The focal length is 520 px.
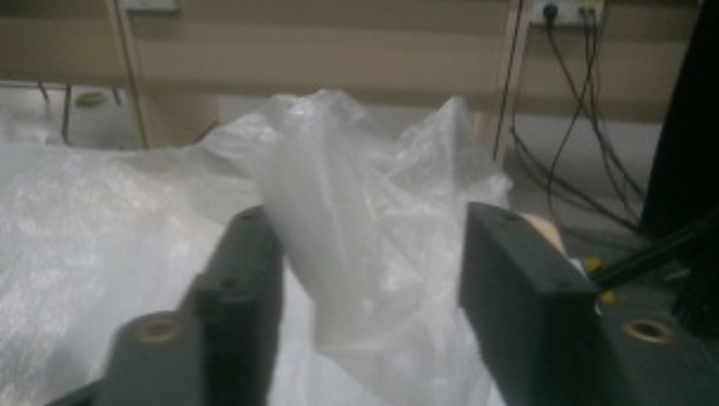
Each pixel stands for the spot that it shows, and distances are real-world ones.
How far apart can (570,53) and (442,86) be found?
35.4 centimetres

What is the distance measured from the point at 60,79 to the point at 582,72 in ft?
5.32

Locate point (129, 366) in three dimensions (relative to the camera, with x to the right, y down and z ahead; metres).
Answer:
(-0.029, 0.020, 0.062)

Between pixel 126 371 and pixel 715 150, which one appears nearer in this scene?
pixel 126 371

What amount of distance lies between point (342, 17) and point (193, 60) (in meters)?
0.49

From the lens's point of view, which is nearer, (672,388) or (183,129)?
(672,388)

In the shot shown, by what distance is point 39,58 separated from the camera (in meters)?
1.63

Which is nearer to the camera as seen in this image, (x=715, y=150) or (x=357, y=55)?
(x=715, y=150)

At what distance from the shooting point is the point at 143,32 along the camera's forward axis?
61.12 inches

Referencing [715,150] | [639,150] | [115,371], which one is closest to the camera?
[115,371]

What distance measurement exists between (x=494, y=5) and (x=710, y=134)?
613 mm

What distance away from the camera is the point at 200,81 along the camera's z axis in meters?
1.63

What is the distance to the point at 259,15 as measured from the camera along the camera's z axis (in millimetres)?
1489

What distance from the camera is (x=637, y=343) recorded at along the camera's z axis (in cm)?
6.9

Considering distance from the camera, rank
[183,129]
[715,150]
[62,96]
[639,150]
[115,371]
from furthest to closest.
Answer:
[62,96]
[183,129]
[639,150]
[715,150]
[115,371]

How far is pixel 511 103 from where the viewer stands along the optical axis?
154.7cm

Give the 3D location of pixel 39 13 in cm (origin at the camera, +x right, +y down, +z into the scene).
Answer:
(-99.2, -58.9, 153.9)

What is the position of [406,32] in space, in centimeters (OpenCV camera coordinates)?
(13.2, -48.4, 147.8)

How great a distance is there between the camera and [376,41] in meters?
1.50

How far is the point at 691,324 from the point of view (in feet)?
4.04

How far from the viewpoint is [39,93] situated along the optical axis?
8.125ft

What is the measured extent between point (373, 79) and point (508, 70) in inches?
15.35
